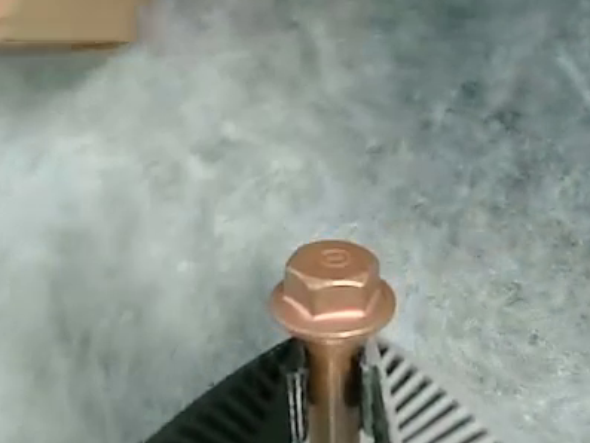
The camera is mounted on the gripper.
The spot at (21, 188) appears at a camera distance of 0.195 m.
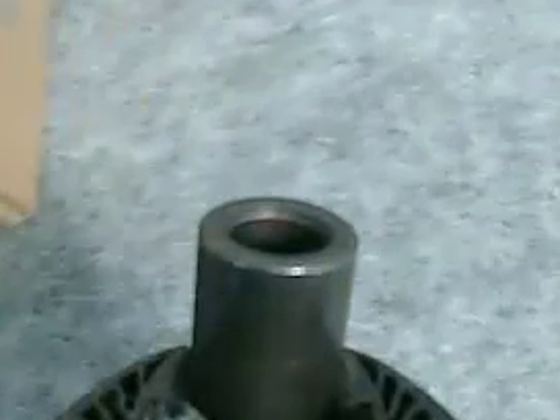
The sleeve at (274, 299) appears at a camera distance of 0.102 m.
